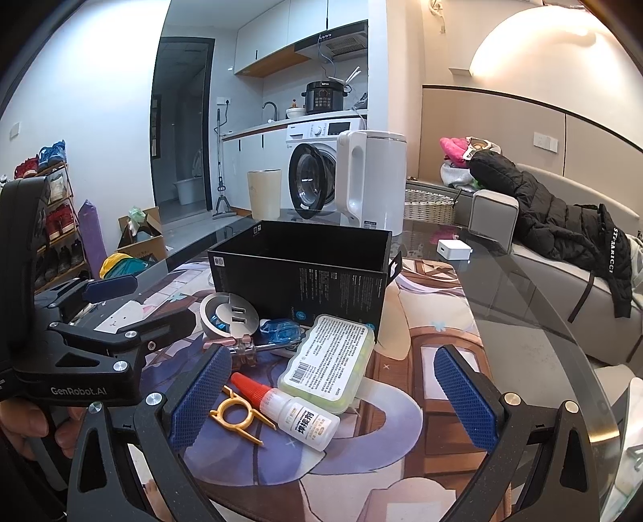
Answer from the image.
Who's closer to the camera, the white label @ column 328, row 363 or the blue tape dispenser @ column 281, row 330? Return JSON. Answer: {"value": "white label"}
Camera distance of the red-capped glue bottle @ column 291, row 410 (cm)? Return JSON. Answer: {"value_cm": 13.7}
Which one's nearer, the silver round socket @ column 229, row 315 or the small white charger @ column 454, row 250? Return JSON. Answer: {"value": "silver round socket"}
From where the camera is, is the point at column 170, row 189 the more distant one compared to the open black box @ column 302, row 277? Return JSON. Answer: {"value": true}
